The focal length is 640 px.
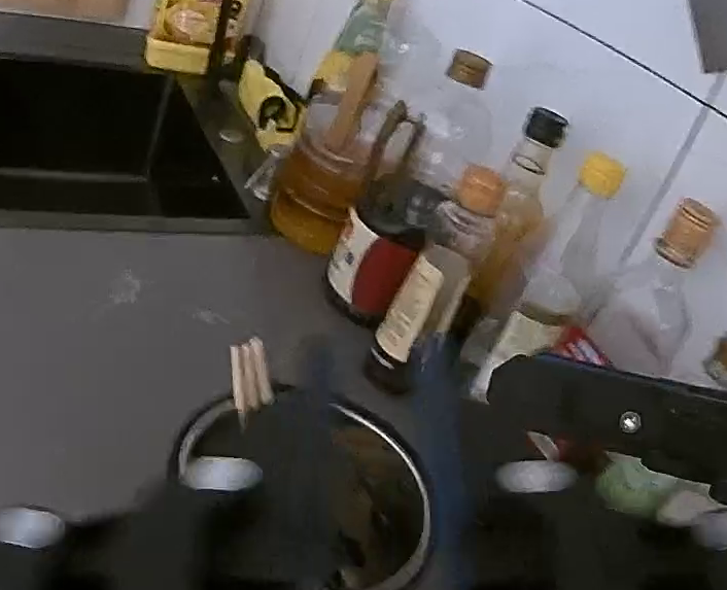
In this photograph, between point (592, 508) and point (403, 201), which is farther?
point (403, 201)

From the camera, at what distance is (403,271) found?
552 millimetres

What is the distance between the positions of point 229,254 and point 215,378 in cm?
16.7

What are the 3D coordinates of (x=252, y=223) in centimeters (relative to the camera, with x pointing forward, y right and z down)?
(66.9, -11.8, -7.4)

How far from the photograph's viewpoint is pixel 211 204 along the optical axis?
0.778 meters

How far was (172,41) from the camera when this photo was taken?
90.3 centimetres

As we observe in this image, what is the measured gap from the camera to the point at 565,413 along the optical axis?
154 millimetres

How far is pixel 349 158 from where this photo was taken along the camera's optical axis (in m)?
0.601

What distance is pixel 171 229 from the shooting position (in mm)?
613

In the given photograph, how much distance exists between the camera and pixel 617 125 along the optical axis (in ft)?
1.500

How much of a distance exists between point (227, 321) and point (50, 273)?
159 millimetres

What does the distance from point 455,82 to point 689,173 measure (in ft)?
0.675

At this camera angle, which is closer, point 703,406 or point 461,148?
point 703,406

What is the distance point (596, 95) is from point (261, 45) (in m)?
0.680

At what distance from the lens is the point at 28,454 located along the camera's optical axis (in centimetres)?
36.3

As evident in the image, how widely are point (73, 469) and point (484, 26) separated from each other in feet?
1.707

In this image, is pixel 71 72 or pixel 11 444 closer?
pixel 11 444

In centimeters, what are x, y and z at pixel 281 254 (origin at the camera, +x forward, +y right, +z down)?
(64.5, -8.3, -4.0)

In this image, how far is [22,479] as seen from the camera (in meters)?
0.347

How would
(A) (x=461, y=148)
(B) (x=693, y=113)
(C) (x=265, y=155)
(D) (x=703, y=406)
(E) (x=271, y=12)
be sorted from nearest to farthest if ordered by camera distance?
(D) (x=703, y=406) → (B) (x=693, y=113) → (A) (x=461, y=148) → (C) (x=265, y=155) → (E) (x=271, y=12)

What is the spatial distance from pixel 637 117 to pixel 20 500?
0.505m

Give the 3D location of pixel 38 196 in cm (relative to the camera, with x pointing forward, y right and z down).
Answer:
(85.8, -48.8, -13.3)

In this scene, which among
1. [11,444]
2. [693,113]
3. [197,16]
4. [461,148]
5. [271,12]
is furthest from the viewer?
[271,12]
